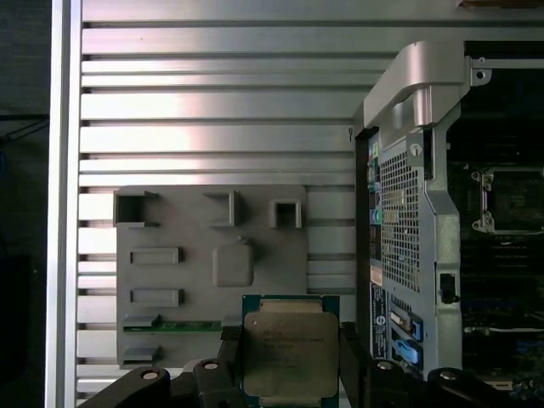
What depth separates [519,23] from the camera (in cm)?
40.3

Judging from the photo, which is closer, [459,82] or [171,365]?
[459,82]

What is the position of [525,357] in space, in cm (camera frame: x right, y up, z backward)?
(27.9, -16.4, -36.5)

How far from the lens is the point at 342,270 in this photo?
1.287 feet

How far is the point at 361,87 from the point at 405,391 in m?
0.367

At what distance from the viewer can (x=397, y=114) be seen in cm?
28.4

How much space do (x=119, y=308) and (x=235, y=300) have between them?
5.27 inches

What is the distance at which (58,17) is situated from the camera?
0.406m

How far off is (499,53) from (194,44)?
317mm

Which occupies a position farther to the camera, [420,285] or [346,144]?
[346,144]

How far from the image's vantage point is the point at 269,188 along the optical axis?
0.390 m

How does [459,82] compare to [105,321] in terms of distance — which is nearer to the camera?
[459,82]

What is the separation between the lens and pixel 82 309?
1.283ft

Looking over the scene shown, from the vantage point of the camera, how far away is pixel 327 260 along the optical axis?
39.3 centimetres

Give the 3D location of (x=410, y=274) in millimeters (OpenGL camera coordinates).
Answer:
(111, -53, -265)

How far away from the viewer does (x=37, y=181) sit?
125.8 cm

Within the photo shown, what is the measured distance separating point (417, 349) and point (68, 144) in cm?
42.4

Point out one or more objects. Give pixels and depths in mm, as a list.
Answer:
- green memory stick (173, 325): 372 mm
- cpu (291, 354): 151 mm
